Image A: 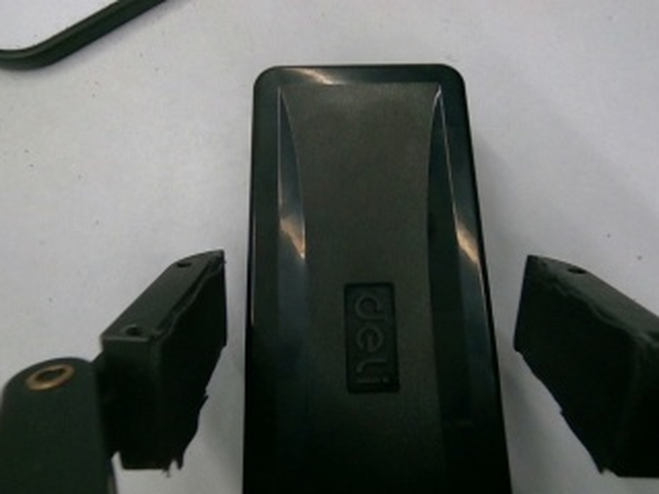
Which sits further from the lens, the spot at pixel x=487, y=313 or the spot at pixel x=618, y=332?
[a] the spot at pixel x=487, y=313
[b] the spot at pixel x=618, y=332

a

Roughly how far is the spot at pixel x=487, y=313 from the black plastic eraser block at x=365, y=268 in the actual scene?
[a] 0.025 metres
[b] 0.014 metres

a

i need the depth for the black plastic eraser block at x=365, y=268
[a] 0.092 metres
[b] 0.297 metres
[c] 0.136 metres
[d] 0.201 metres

a

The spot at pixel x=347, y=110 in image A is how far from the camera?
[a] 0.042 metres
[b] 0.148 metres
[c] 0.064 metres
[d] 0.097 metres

d

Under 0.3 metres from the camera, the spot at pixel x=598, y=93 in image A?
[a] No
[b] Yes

b

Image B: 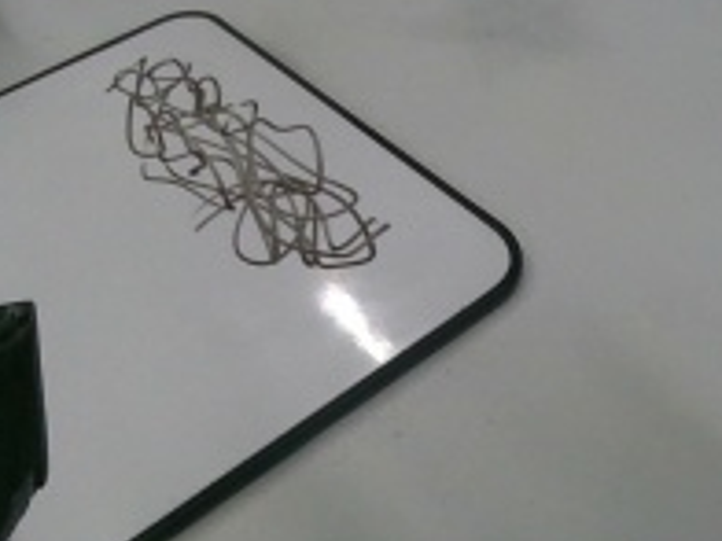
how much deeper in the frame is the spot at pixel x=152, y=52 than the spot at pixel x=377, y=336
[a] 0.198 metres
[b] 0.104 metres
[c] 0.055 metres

b

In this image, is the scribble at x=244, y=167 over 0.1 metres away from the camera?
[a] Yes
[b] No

a

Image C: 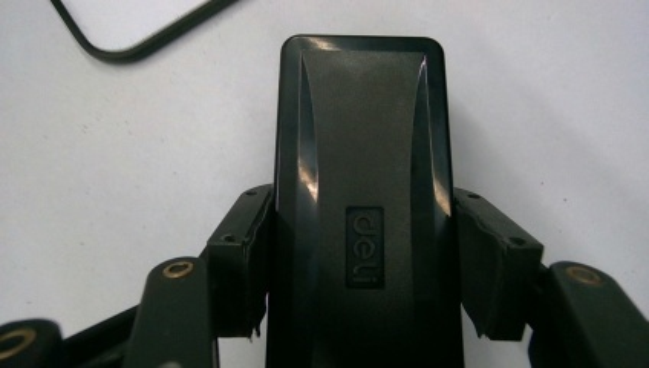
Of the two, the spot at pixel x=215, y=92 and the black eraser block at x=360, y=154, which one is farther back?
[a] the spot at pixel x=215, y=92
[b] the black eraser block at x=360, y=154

a

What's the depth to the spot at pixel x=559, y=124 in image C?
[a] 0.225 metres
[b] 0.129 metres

b

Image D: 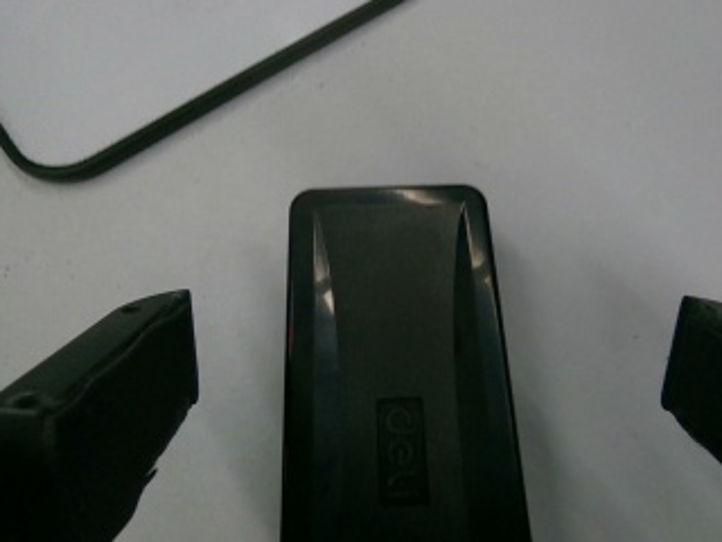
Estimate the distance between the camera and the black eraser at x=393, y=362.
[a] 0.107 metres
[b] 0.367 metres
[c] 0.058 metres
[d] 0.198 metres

a

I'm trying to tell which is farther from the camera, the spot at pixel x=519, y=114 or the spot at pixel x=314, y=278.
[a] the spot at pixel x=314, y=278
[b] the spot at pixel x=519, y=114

b

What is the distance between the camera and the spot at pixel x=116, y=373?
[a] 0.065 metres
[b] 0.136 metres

a

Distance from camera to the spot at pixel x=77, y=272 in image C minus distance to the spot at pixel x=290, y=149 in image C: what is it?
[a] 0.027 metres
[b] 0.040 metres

b

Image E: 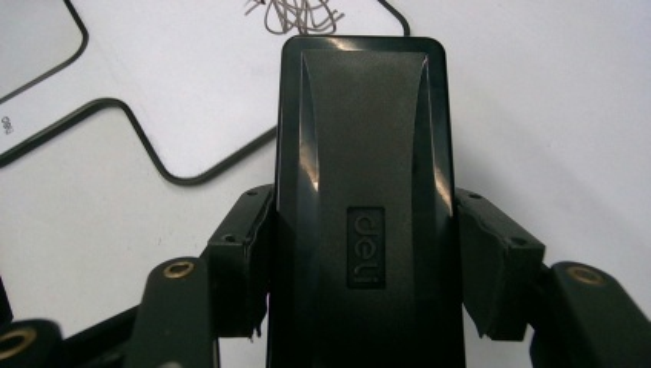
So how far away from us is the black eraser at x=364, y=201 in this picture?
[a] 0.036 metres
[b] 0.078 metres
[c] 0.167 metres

b

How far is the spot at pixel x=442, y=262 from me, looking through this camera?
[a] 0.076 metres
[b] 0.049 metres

a

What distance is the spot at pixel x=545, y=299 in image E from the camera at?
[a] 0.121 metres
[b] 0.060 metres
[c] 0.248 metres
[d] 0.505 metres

b

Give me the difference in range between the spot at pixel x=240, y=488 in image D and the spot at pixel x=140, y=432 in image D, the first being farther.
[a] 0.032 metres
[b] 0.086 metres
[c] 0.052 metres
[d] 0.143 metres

c

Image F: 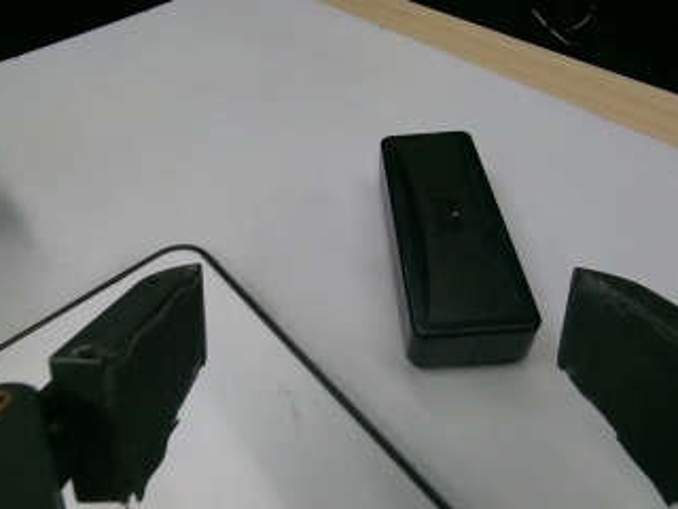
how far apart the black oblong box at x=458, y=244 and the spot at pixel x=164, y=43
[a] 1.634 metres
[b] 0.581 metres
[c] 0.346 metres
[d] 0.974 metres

c

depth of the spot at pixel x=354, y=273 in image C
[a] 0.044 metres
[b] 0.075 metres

b

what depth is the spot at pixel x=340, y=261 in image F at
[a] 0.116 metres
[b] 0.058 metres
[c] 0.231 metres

c

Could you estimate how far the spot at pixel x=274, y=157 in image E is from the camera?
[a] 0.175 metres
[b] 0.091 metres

a

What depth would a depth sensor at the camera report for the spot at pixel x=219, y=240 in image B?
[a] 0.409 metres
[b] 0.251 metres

b

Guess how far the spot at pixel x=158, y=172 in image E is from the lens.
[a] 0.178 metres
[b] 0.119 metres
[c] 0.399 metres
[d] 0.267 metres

a

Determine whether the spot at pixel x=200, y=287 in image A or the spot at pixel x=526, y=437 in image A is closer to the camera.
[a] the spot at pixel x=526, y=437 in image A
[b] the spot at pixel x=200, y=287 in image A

b

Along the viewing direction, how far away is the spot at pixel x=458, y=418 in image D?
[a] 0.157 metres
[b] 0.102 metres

b

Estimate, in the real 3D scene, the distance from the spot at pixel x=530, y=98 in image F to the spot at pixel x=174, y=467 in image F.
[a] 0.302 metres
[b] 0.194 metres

a

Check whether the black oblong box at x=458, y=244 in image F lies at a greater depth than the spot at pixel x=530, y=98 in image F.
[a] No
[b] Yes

a

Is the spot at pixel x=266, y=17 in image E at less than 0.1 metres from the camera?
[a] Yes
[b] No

b

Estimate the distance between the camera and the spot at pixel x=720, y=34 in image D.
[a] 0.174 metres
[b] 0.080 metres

a

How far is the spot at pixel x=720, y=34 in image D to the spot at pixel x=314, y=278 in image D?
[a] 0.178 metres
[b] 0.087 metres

a

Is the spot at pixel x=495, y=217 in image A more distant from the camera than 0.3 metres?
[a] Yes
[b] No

b

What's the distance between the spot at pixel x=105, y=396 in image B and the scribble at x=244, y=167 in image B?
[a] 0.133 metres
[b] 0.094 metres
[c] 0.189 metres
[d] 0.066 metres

b

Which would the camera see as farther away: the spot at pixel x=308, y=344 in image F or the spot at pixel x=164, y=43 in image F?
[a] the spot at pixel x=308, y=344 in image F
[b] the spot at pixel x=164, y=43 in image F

b

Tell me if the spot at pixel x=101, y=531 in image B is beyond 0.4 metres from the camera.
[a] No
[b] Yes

a

